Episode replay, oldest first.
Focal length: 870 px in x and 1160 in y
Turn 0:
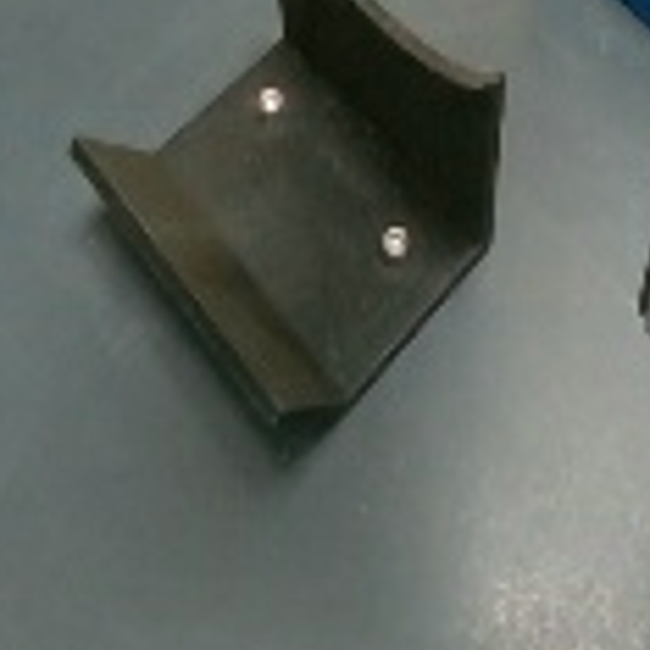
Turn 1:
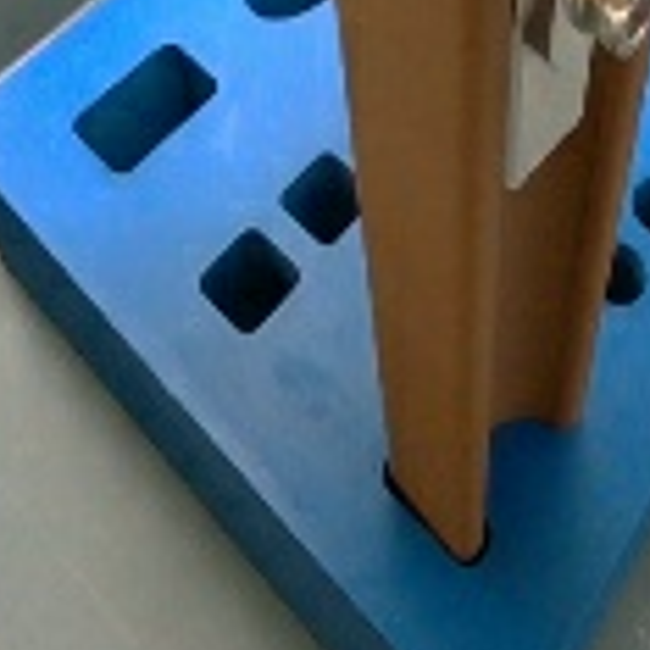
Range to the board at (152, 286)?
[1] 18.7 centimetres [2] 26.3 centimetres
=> 2
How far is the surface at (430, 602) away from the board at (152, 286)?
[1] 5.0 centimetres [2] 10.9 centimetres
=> 2
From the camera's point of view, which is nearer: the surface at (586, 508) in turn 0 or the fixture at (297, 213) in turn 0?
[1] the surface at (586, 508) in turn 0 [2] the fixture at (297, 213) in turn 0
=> 1
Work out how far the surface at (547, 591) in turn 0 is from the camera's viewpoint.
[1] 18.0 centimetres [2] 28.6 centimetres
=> 2
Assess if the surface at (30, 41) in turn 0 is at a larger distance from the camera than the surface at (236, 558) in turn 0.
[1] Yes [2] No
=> 1
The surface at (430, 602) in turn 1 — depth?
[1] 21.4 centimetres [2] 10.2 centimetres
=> 1
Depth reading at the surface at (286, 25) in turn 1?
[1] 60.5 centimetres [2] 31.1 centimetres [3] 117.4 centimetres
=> 2
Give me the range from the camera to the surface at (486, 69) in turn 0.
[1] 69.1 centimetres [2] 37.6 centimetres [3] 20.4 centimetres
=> 2
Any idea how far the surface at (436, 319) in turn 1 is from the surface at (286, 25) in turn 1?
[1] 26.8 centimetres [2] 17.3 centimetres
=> 2
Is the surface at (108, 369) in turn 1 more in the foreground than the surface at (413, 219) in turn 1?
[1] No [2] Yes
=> 1
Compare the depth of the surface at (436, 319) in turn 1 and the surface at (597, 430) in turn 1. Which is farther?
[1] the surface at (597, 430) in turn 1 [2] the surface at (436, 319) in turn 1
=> 1
